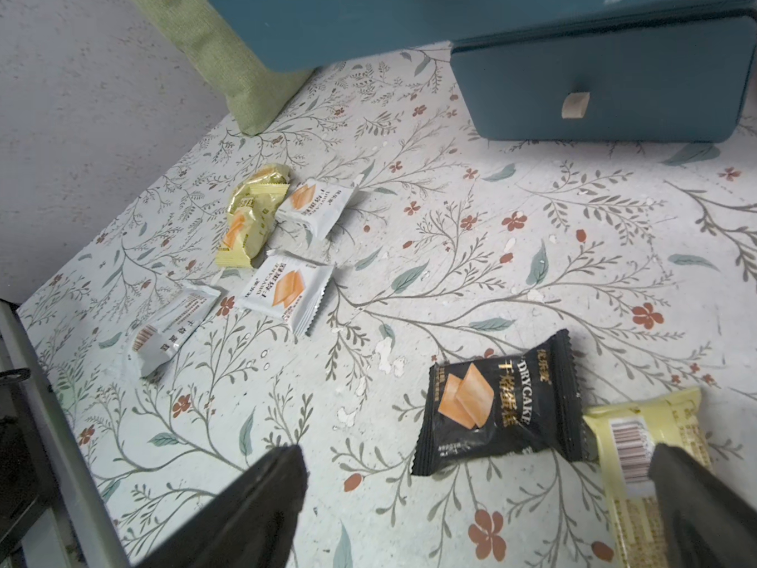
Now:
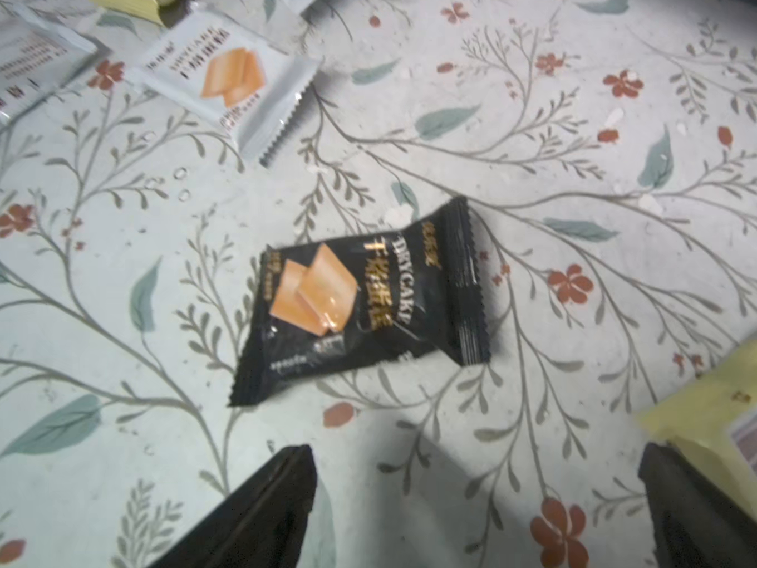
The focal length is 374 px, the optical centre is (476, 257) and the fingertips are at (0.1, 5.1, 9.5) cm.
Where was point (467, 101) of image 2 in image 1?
[421, 261]
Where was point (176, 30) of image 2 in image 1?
[260, 270]
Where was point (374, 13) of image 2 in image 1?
[366, 223]
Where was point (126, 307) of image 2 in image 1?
[237, 442]
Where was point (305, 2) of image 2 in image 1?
[326, 231]
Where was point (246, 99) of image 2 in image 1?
[295, 300]
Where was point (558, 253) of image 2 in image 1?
[478, 344]
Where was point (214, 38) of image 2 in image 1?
[278, 269]
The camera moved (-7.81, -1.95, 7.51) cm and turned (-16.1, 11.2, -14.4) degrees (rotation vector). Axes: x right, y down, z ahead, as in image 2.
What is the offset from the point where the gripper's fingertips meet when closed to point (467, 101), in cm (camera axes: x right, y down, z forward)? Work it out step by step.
Same point in image 1: (421, 261)
Lens distortion: small
With the camera's turn undone = (421, 261) rotated by (16.1, -11.2, 14.4) degrees = (354, 126)
Shift in x = 354 - 467 = -113 px
Pixels from centre = 354 - 476 = -122 px
Depth = (focal length · move right - pixels from centre · move ahead) / shift = (374 · (-7.81) - (-122) · 7.51) / (-113) = (-2920.94 - (-916.22)) / (-113) = -2004.72 / (-113) = 17.7 cm
Right of the camera ≈ -0.4 cm
Down from the camera ≈ -6.9 cm
Offset = (right, down, depth) - fingertips = (-0.4, -6.9, 17.7) - (0.1, 5.1, 9.5) = (-0.5, -12.0, 8.2) cm
Between the fingers? no
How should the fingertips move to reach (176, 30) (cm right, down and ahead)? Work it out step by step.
Same point in image 1: (260, 270)
Lens distortion: small, but non-square pixels can throw off triangulation
Depth by eye ≈ 18.2 cm
Right of the camera ≈ -14.7 cm
Down from the camera ≈ -10.3 cm
Offset = (right, down, depth) - fingertips = (-14.7, -10.3, 18.2) - (0.1, 5.1, 9.5) = (-14.8, -15.4, 8.7) cm
Between the fingers? no
